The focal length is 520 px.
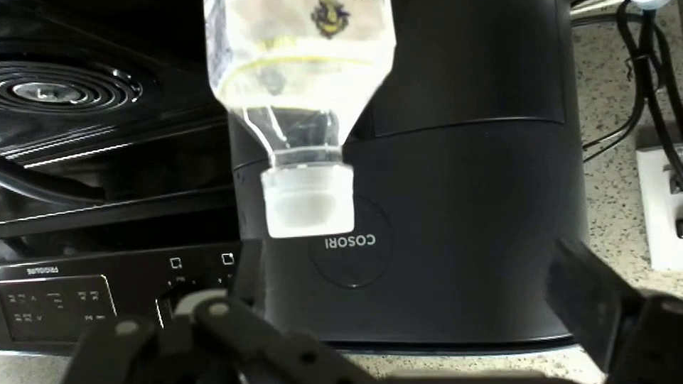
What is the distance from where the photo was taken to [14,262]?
710 mm

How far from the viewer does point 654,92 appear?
1.555 ft

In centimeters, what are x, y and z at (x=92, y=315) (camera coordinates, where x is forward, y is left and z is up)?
(65.2, 32.2, -16.0)

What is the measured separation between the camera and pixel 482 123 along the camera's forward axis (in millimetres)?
310

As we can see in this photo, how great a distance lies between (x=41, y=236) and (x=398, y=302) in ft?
1.96

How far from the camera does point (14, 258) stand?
71.9 cm

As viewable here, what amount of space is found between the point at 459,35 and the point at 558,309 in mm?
204

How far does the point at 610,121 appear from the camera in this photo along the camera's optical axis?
0.53 metres

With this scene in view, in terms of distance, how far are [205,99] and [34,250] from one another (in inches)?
15.09

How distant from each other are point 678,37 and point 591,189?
0.502 feet

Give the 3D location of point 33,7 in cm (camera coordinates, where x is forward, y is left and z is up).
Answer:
(31.2, 18.8, 11.3)

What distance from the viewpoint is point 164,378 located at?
108 mm

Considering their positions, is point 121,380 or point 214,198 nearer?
point 121,380

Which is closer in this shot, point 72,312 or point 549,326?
point 549,326

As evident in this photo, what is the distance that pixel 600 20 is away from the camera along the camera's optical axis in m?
0.53

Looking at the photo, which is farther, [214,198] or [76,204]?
[214,198]

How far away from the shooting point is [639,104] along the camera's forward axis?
0.47m

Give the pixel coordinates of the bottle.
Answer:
(300, 28)
